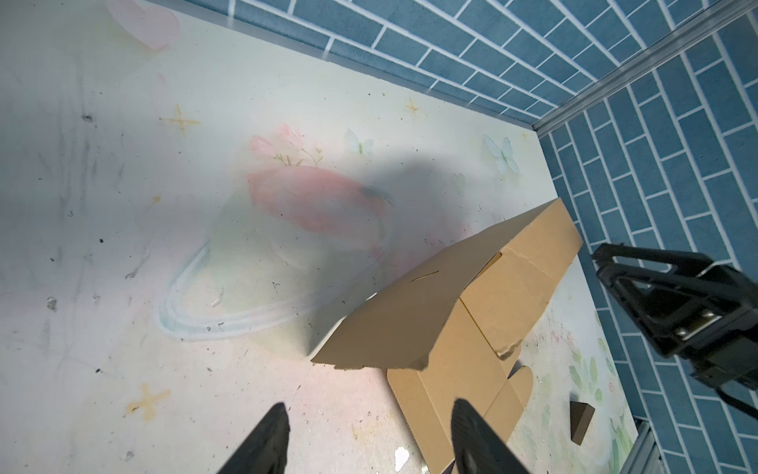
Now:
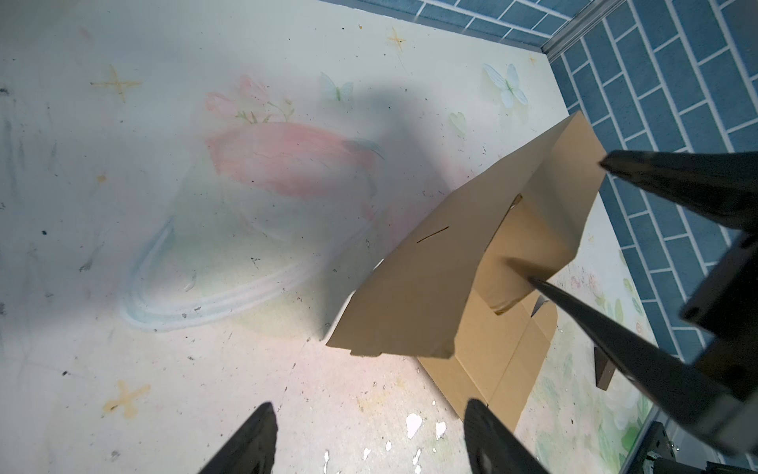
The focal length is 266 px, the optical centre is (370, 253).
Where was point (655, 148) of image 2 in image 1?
[626, 226]
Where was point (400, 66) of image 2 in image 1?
[413, 129]
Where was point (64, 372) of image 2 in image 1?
[97, 370]
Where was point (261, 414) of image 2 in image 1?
on the gripper
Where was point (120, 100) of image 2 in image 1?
[182, 134]
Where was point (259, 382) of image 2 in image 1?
[266, 400]
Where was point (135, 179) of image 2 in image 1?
[184, 202]
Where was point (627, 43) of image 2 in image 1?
[603, 133]
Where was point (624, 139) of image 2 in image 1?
[600, 212]
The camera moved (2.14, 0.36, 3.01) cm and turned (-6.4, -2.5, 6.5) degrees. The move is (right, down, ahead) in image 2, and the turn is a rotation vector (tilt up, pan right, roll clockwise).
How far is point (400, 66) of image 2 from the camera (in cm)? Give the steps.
Same point in image 1: (413, 129)
Lens distortion: small, but non-square pixels can throw off triangulation
Depth by eye ~ 35.8 cm
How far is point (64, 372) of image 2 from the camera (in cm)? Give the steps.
Same point in image 1: (97, 370)
Lens distortion: small, but non-square pixels can throw off triangulation
Depth by eye ~ 16.0 cm
